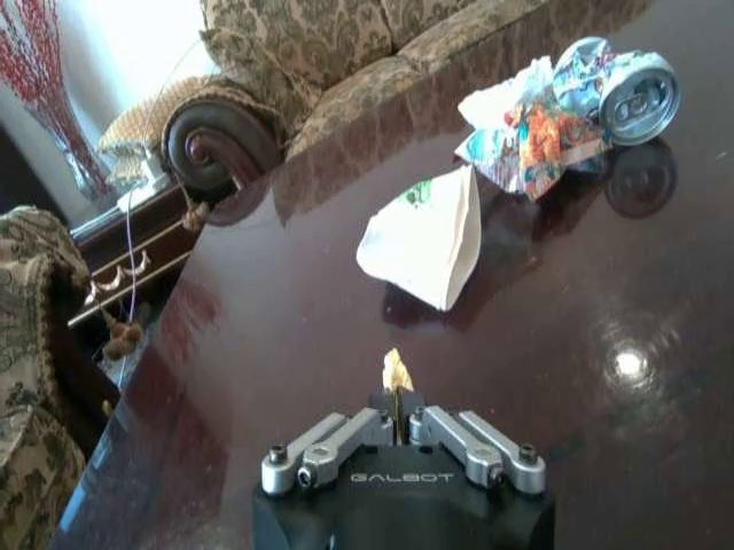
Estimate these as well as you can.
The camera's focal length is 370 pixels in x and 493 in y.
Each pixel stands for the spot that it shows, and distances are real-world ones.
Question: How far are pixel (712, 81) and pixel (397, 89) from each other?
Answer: 0.92 m.

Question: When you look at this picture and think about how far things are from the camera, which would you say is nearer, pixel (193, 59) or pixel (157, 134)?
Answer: Pixel (157, 134).

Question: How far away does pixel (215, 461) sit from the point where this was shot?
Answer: 0.27 m.

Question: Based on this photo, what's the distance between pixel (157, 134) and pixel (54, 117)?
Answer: 0.67 m.

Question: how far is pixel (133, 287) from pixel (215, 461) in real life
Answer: 1.27 m.

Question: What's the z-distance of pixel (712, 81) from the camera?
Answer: 0.33 m.

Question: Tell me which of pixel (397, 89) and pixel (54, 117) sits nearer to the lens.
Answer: Pixel (397, 89).

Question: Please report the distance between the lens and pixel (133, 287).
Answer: 1.31 m.

